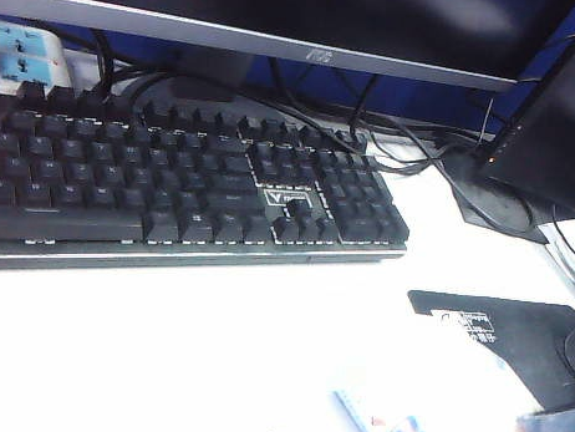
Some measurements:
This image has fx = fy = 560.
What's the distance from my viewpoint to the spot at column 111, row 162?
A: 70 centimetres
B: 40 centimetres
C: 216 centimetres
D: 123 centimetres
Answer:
B
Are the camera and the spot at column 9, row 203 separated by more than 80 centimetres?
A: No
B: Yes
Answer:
A
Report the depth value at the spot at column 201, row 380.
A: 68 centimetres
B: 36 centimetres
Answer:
B
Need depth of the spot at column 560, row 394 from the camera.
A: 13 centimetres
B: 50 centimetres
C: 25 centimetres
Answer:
B
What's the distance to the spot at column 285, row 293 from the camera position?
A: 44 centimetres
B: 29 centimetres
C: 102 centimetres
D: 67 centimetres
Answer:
A
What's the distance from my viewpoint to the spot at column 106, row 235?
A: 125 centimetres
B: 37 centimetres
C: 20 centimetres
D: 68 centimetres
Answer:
B
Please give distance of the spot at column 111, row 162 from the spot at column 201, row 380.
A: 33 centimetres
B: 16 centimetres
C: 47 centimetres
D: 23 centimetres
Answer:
B
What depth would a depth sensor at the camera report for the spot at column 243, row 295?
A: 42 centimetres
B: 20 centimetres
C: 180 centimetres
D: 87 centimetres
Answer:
A
